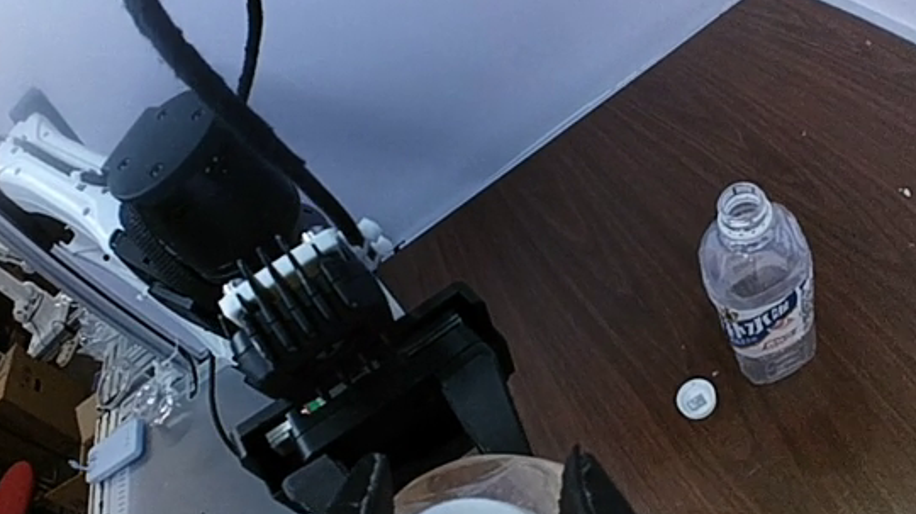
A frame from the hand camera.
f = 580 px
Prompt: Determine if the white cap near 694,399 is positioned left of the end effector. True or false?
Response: False

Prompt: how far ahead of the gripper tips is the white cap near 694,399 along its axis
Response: About 23.8 cm

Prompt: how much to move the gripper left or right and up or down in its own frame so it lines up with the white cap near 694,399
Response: Right by 17.4 cm, then down by 23.4 cm

